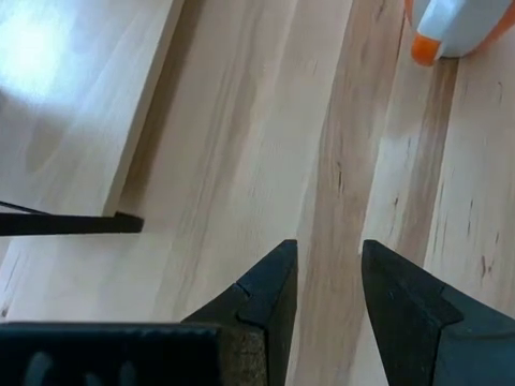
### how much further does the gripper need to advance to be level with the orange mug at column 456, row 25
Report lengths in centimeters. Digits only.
10.3

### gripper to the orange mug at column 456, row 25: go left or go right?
right

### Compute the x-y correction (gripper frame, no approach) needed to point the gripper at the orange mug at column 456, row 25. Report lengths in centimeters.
right 7.0, up 7.8

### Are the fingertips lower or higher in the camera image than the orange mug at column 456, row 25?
lower

